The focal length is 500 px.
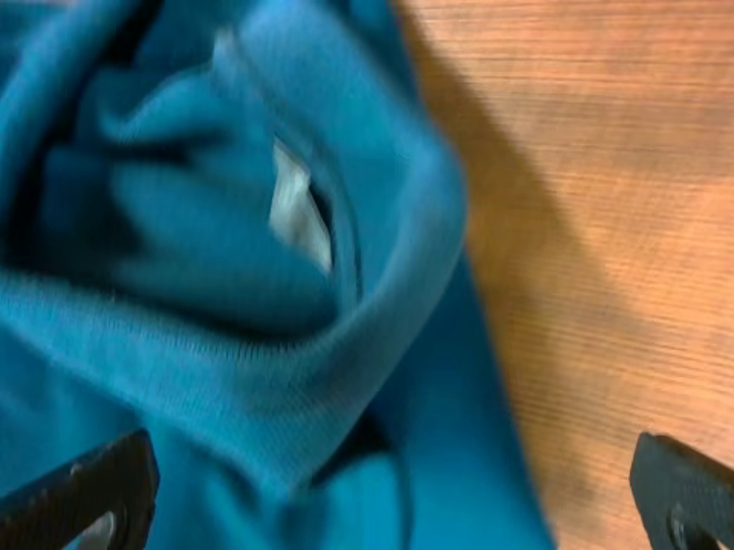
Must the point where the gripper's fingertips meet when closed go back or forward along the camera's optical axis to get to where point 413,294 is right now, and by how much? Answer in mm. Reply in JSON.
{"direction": "forward", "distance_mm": 29}

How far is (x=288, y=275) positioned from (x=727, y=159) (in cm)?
13.2

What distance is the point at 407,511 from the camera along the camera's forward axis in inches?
6.47

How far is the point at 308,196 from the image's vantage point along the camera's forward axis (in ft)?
0.528

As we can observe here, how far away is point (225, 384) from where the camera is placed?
121 millimetres

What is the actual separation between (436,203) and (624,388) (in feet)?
0.271

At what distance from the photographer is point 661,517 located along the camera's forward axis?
0.082 meters

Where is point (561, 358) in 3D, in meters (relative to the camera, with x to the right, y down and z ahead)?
(0.063, 0.027, 0.154)

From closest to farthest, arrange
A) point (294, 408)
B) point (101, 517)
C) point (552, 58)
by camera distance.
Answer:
point (101, 517), point (294, 408), point (552, 58)

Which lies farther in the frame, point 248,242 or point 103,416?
point 103,416

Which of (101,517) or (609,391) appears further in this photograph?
(609,391)

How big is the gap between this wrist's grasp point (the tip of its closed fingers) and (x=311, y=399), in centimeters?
3.3

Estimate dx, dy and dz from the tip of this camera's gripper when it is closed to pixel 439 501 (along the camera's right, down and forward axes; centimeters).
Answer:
(1.7, 4.0, 6.7)

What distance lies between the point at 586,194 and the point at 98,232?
0.545 ft

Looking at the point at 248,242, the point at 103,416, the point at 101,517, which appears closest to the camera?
the point at 101,517

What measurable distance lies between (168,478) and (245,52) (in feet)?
0.484

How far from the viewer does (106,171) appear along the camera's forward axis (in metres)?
0.185

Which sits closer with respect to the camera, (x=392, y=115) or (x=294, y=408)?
(x=294, y=408)

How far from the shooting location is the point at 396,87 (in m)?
0.149

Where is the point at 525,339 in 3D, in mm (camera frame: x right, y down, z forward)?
(52, 21, 159)

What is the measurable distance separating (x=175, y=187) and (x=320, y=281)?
0.063 m

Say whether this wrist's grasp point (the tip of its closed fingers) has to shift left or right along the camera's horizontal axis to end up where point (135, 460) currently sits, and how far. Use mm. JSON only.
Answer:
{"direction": "left", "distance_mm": 48}

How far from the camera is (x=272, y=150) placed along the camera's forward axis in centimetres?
16.5

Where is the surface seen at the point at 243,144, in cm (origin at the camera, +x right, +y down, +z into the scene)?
(-4.1, -4.4, 17.0)

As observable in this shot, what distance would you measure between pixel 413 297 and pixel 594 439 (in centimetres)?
8.2

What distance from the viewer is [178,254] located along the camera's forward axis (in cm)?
17.2

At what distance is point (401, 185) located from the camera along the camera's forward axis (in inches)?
5.62
